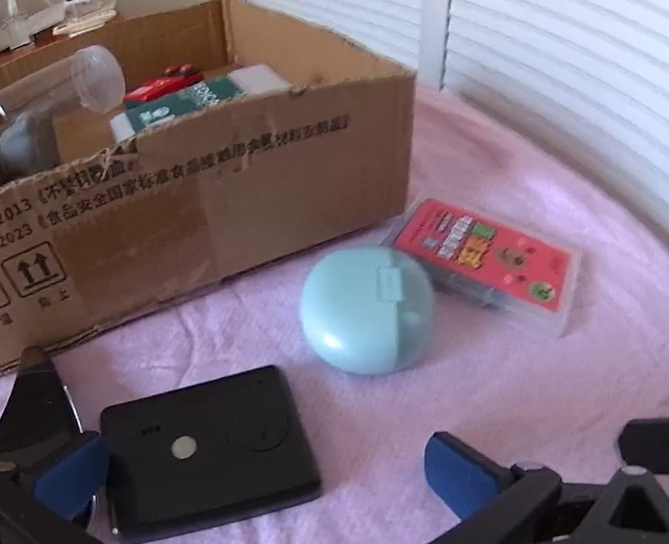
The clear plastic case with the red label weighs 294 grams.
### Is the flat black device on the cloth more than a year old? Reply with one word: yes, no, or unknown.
Unknown

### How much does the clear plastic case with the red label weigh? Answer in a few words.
294 grams

### Tell me which of the point at x=56, y=163 and the light blue round case at pixel x=366, y=310 is more distant from the lens.
The point at x=56, y=163.

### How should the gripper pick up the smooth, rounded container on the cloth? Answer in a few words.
Gently, gripping opposite sides

### More than 8 cm between the camera and the point at x=213, y=453? Return a boolean.
True

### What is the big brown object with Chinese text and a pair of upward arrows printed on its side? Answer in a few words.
A cardboard box

### How far is the point at x=161, y=196 from where the picture was taken?
16 cm.

### Could you estimate how far the brown cardboard box at pixel x=246, y=198 is from the camera?
18 cm.

